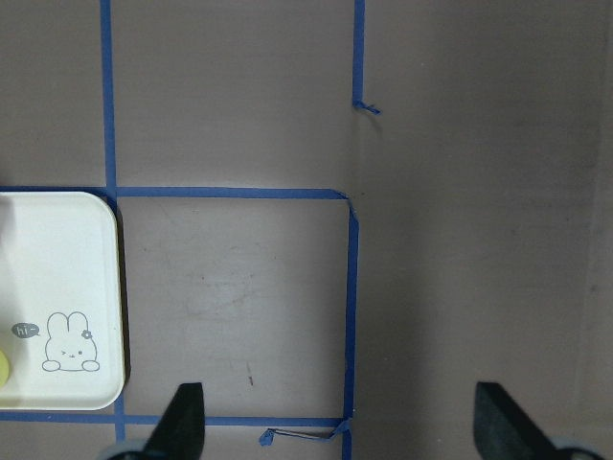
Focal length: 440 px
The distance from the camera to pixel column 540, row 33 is 421 mm.
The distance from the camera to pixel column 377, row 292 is 451 mm.
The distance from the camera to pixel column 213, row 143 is 433 mm.
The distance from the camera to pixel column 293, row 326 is 456 mm.
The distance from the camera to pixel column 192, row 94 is 428 mm.
